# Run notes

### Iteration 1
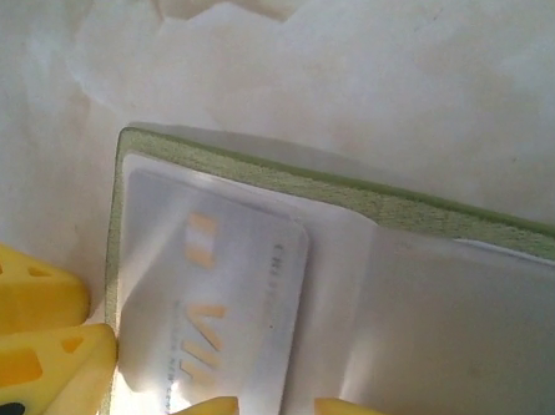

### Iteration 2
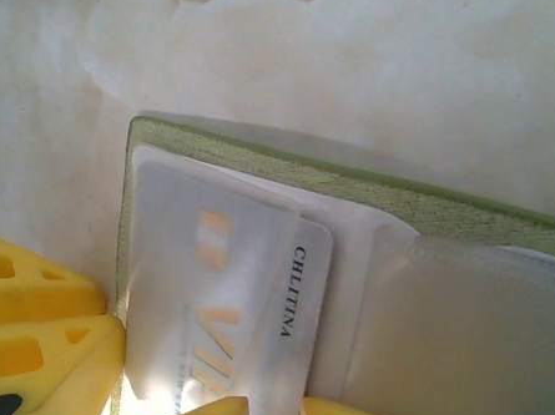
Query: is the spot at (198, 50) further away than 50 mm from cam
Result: Yes.
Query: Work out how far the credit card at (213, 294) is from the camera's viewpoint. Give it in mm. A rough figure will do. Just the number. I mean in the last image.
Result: 104
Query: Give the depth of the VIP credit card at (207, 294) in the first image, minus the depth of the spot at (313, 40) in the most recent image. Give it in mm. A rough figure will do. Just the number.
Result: 22
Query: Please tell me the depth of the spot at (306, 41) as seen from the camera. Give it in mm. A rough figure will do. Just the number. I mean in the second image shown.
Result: 92
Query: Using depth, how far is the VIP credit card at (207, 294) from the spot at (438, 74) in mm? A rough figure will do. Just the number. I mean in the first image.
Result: 67
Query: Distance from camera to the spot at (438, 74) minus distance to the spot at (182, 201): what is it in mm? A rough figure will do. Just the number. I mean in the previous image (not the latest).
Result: -32
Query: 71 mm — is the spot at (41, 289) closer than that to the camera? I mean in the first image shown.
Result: No.
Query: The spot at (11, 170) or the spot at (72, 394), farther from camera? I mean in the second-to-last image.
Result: spot at (11, 170)
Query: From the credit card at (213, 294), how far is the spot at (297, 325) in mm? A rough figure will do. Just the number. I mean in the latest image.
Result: 22
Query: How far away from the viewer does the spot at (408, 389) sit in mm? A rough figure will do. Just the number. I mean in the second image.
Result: 83
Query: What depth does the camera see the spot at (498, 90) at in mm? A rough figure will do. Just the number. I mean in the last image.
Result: 73
